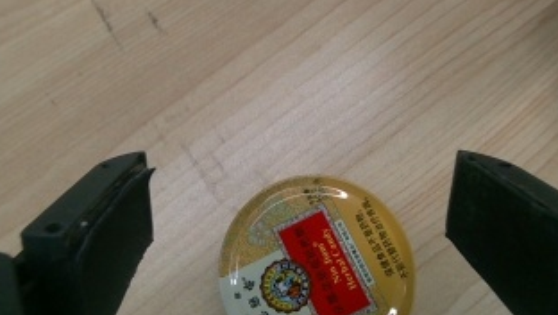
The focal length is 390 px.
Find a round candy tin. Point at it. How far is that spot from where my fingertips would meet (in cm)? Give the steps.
Where the fingertips would meet: at (292, 176), depth ≈ 11.4 cm
Round candy tin: at (319, 267), depth ≈ 13.7 cm
Forward = object depth − fingertip depth = 13.7 − 11.4 = 2.3 cm
Right of the fingertips ≈ 1.1 cm
Down from the fingertips ≈ 3.4 cm
Total distance = √(forward² + right² + down²) = √(2.3² + 1.1² + 3.4²) = 4.2 cm
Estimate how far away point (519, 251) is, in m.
0.075
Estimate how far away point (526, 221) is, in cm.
7.3
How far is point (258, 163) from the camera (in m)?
0.173
